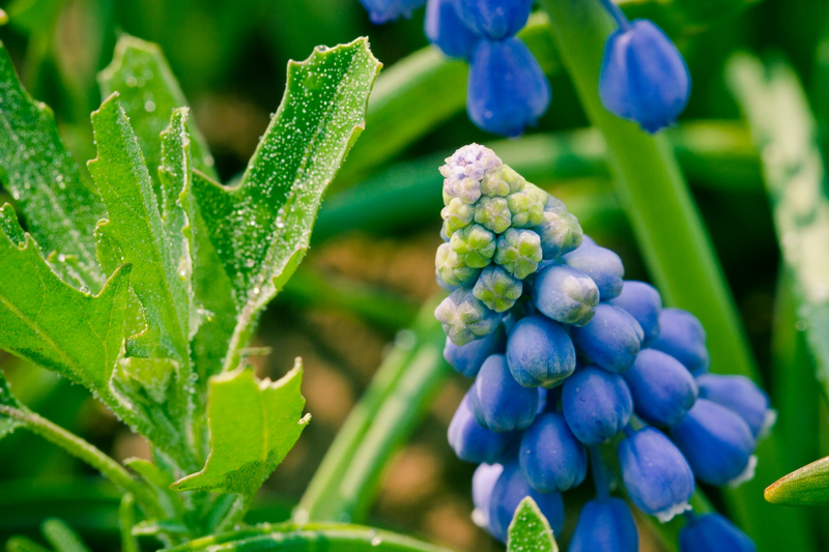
The blue bell-shaped floret located at (644, 76) from pixel (32, 345), distance in centimetres? Number only. Answer: 3.6
The blue flower cluster located at (578, 371) from the green flower bud located at (465, 317), distance in centimetres? Number only. Answer: 0.8
Pixel (613, 88) from the dewy green leaf located at (282, 187), distance in centimetres? Number only. Answer: 2.0
Pixel (238, 204) from pixel (172, 444), distance in centimetres? Number only. Answer: 1.3
Tell me the distance from the viewpoint to the blue bell-shaped floret located at (644, 76). [centimetres] Number only. Answer: 6.8
